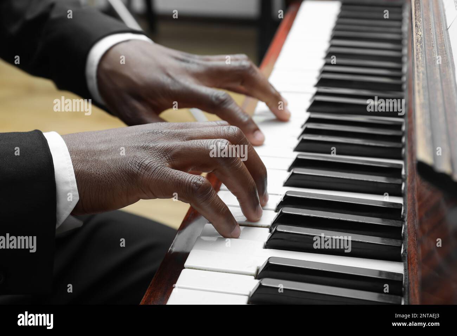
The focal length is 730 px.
Tell me if the white piano key at (259, 255) is wider than 4 cm.
a: No b: Yes

a

How much jaw opening does the black piano key at (314, 294) require in centimetres?

1.2 cm.

Between the white piano key at (259, 255) and the black piano key at (314, 294), who has larger size in reality?
a: the black piano key b: the white piano key

b

